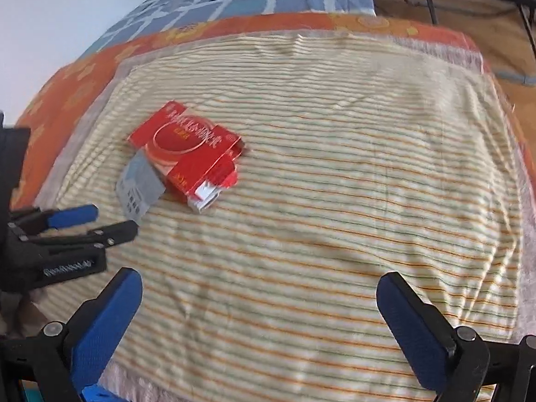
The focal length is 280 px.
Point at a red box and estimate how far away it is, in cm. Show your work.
Position in the image: (189, 149)
Endpoints: (164, 176), (218, 125)
Span in pixels = √((218 - 164)² + (176 - 125)²) = 74 px
Physical span ≈ 7.6 cm
Depth = focal length × physical span / span in pixels = 280 × 7.6 / 74 = 28.8 cm
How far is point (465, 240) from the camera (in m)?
0.19
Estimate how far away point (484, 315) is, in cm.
15.3
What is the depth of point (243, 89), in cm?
34.7
